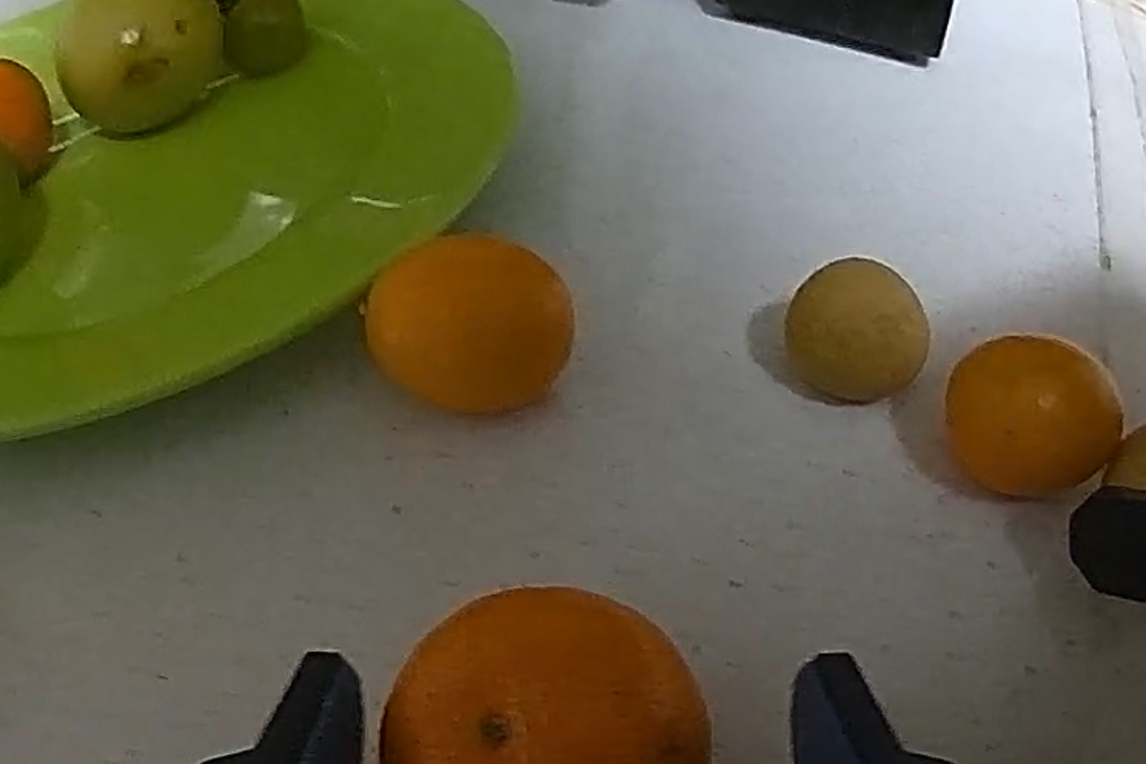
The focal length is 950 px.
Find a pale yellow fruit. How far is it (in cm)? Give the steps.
Position in the image: (854, 327)
Endpoints: (781, 331), (931, 331)
Size in pixels = 931 − 781 = 150 px
Actual size ≈ 3.0 cm
Distance from the camera = focal length × actual size / size in pixels = 950 × 3.0 / 150 = 19.0 cm
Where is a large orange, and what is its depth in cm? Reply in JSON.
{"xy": [544, 747], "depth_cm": 10.2}
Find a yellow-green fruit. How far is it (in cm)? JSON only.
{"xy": [137, 45], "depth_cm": 21.5}
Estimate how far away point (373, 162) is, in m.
0.221
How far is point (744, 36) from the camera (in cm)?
30.1
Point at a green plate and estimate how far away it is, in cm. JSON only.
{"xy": [310, 185], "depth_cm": 22.3}
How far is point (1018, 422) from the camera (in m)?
0.157
